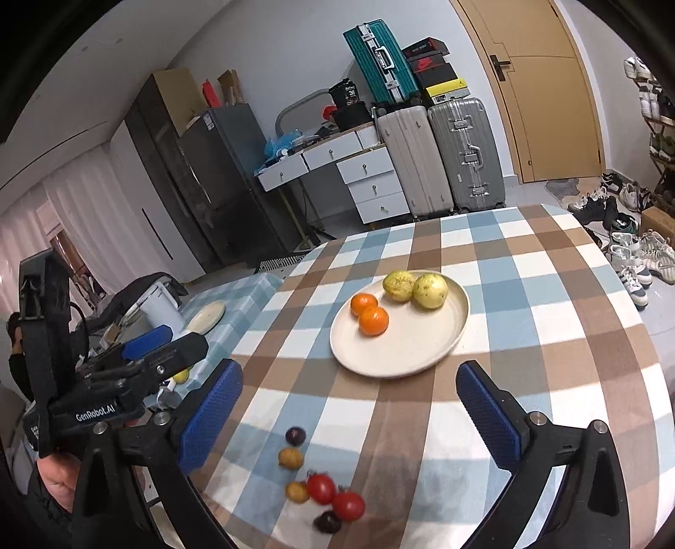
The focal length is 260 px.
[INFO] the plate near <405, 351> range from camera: 0.320 m
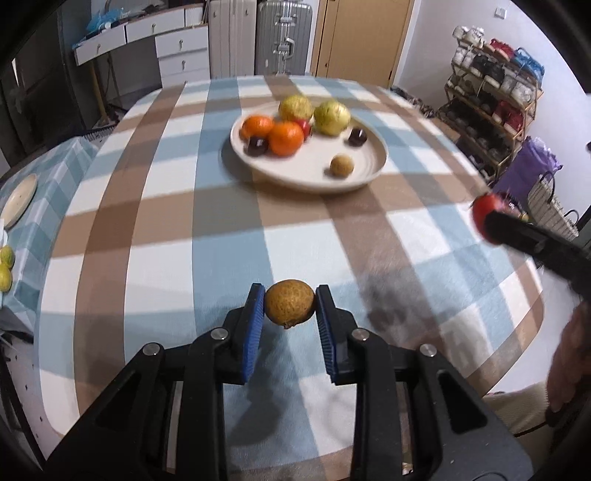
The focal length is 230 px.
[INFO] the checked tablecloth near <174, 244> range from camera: 0.186 m
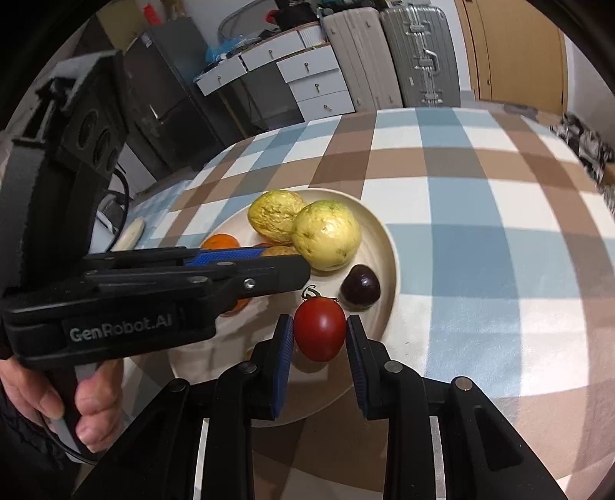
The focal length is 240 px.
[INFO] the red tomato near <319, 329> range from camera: 0.112 m
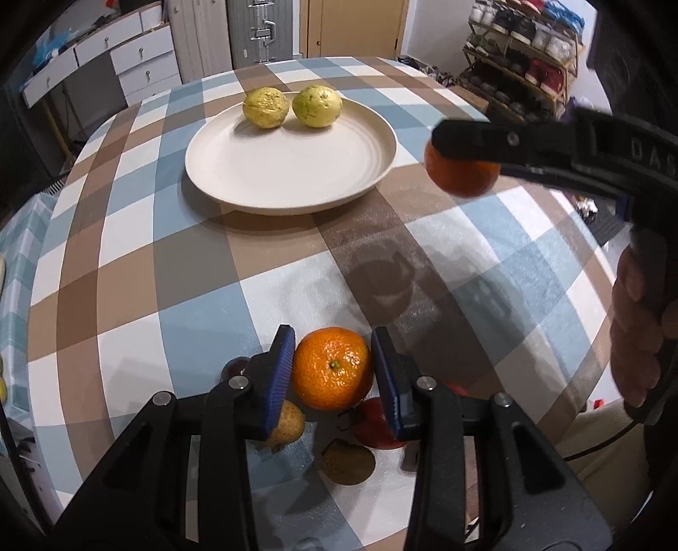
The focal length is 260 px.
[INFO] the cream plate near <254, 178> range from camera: 0.214 m
